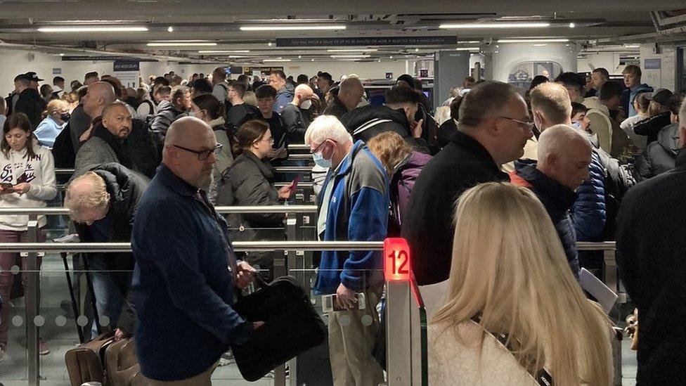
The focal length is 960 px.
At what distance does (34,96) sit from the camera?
1441cm

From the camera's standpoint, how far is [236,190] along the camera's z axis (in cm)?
693

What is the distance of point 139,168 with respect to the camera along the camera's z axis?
25.5 feet

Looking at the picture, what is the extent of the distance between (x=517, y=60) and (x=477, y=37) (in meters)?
1.39

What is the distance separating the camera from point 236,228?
688 centimetres

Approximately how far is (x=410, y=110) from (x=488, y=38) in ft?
40.9

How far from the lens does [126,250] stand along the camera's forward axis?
199 inches

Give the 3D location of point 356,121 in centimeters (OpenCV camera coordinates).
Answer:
(10, -53, 712)

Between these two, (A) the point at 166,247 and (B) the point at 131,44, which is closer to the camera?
(A) the point at 166,247

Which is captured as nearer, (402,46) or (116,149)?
(116,149)

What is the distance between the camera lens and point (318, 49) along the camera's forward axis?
23.2 meters

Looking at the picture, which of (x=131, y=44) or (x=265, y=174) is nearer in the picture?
(x=265, y=174)

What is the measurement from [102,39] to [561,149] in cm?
1541

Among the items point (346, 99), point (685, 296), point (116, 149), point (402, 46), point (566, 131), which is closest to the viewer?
point (685, 296)

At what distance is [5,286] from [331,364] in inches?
69.2

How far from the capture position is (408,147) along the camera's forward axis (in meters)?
5.52

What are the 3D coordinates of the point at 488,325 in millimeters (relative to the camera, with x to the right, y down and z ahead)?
(348, 317, 2287)

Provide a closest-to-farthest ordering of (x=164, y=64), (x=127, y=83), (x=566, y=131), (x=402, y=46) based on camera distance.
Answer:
1. (x=566, y=131)
2. (x=402, y=46)
3. (x=127, y=83)
4. (x=164, y=64)

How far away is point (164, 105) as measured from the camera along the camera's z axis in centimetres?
957

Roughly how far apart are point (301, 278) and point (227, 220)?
7.94ft

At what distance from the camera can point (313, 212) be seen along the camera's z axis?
6.68 metres

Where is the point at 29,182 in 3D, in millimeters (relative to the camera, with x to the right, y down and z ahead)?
(-2488, -84, 7625)

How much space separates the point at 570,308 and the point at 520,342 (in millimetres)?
151
